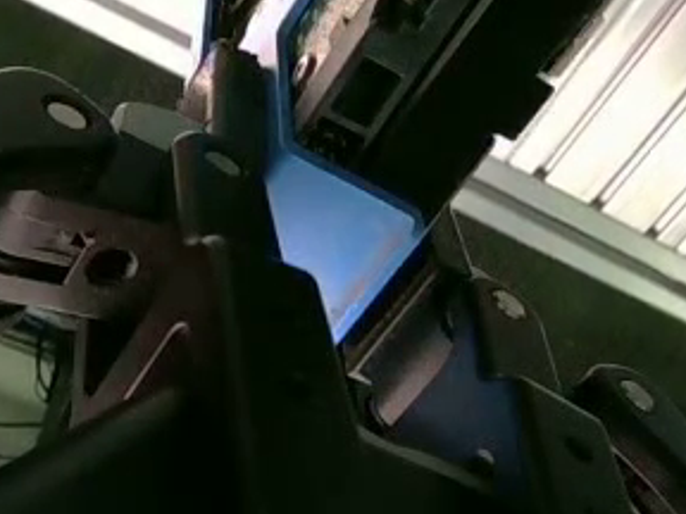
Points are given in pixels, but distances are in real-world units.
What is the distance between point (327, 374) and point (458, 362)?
3.8 centimetres

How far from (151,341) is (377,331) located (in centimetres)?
4.9

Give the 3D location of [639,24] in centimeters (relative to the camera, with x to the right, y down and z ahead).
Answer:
(14.6, -11.5, 47.9)

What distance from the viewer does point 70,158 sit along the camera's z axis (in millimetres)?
105

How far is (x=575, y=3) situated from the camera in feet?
0.418

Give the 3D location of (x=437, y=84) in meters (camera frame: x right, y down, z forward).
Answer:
(0.013, -0.024, 0.134)

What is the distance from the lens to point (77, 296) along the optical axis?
109 mm

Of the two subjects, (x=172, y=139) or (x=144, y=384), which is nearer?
(x=144, y=384)

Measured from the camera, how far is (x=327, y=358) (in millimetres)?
92

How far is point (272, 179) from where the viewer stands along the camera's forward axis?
13.5 centimetres

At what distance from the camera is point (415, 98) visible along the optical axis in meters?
0.135

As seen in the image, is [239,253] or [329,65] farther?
[329,65]

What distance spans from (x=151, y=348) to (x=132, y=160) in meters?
0.027

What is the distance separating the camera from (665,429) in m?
0.126

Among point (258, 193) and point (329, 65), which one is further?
point (329, 65)

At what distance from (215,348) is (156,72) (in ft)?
4.172

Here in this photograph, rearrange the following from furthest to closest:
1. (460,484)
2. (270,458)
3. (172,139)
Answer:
(172,139) → (460,484) → (270,458)

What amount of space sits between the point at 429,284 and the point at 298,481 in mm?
65

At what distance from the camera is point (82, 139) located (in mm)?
107

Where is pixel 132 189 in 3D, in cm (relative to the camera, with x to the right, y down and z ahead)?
(-2.6, -0.8, 11.4)

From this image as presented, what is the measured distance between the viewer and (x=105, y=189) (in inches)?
4.37

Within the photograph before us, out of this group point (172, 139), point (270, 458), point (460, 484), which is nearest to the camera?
point (270, 458)
